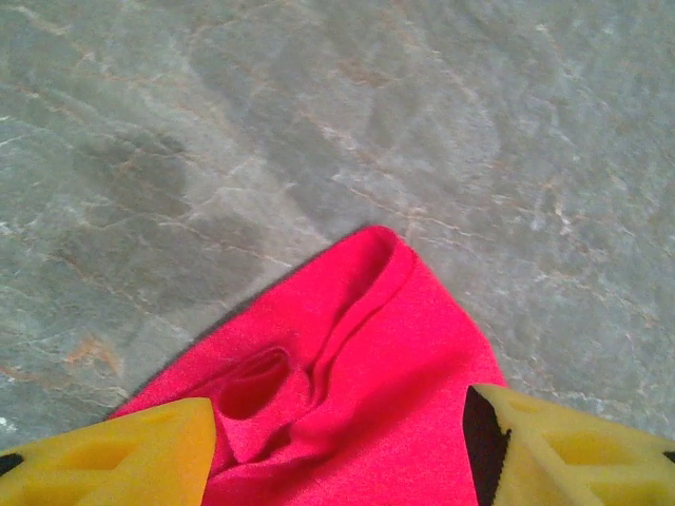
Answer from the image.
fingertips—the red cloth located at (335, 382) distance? About 0.093 m straight-line.
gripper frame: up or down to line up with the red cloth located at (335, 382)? The gripper should go down.
